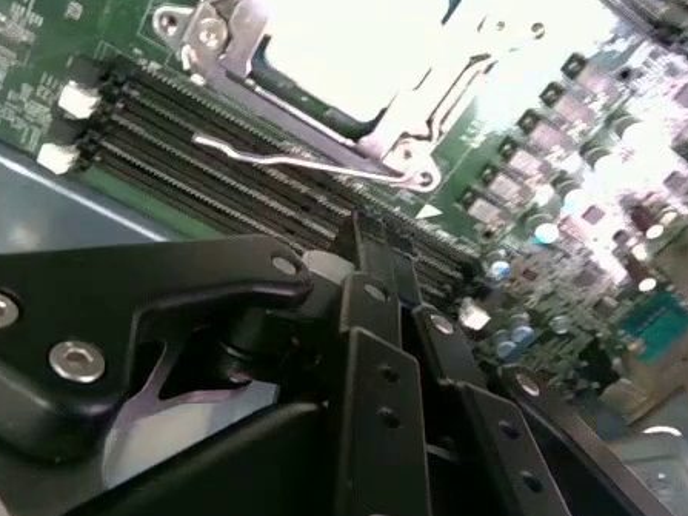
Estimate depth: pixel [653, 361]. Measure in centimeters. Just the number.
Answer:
23
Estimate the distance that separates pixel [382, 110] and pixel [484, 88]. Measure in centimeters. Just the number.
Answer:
3
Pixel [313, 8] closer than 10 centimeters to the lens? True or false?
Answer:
False.
